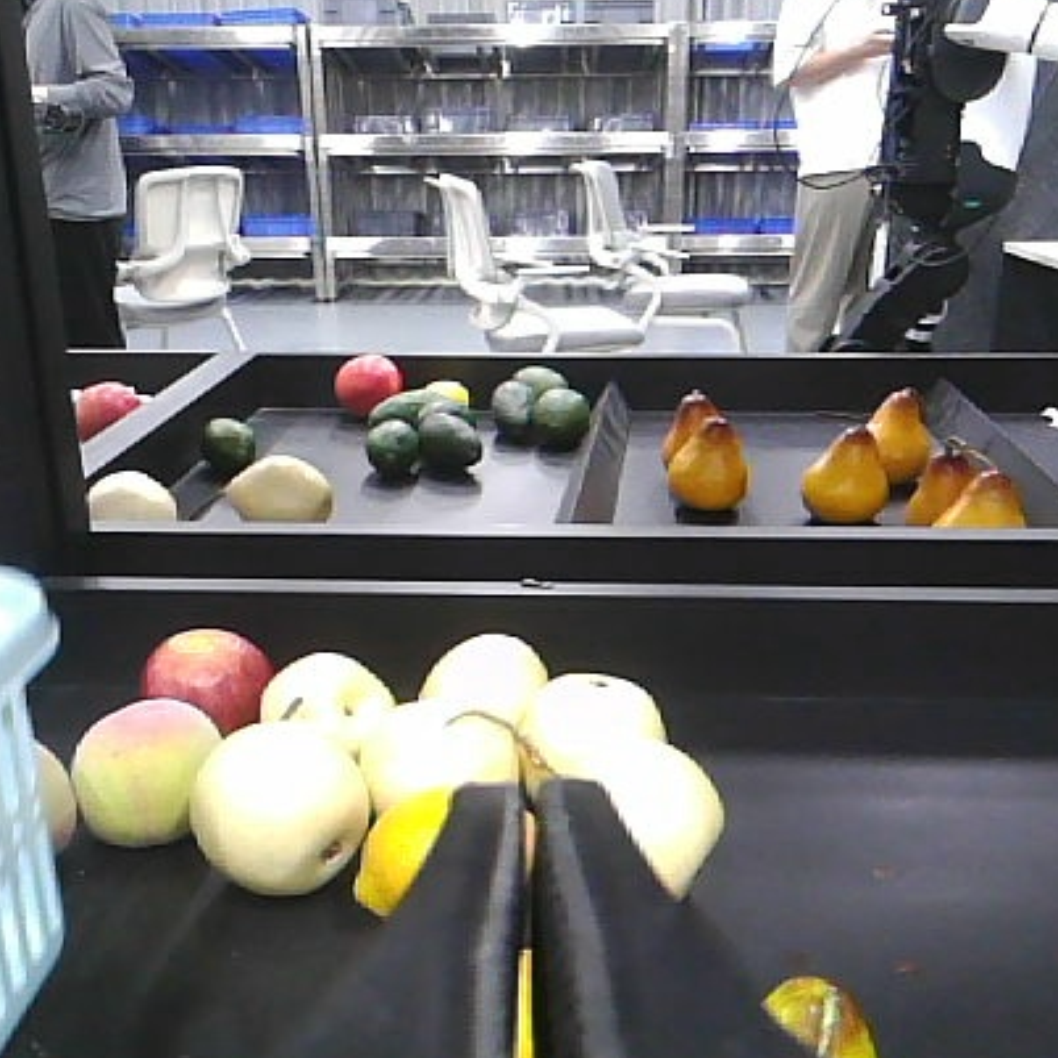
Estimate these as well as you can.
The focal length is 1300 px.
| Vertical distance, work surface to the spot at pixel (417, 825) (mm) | 60 |
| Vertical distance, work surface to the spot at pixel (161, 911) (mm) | 0 |
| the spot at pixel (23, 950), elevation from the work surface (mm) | 60 |
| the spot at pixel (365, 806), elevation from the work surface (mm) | 41 |
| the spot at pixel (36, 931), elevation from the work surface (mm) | 61 |
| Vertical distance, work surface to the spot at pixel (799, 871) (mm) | 0 |
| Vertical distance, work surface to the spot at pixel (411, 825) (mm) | 60 |
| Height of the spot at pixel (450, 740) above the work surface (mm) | 64 |
